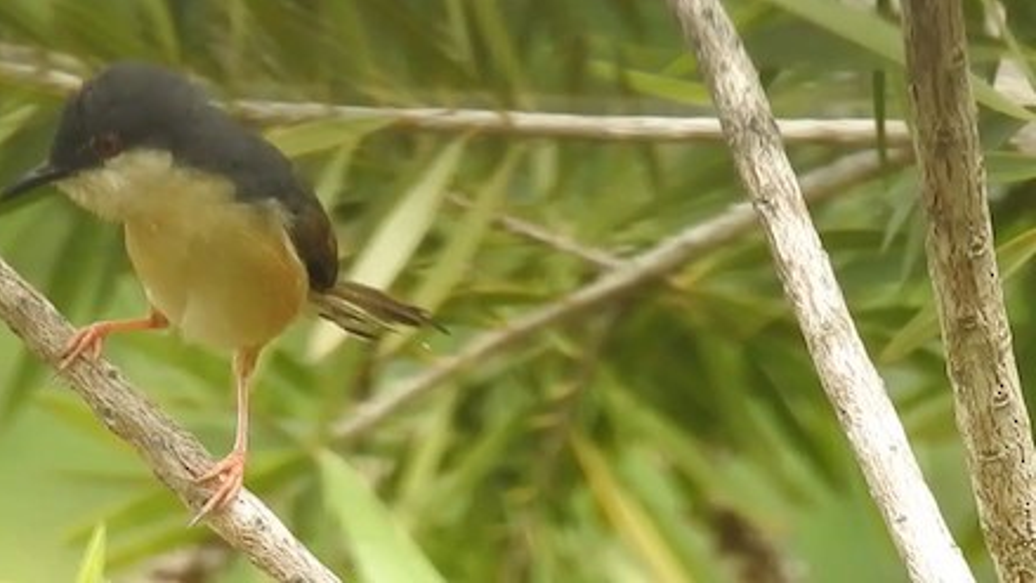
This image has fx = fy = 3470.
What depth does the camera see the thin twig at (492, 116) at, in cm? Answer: Approximately 71.1cm.
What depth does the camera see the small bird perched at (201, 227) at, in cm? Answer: Approximately 70.5cm.
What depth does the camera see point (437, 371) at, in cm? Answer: Approximately 72.3cm.
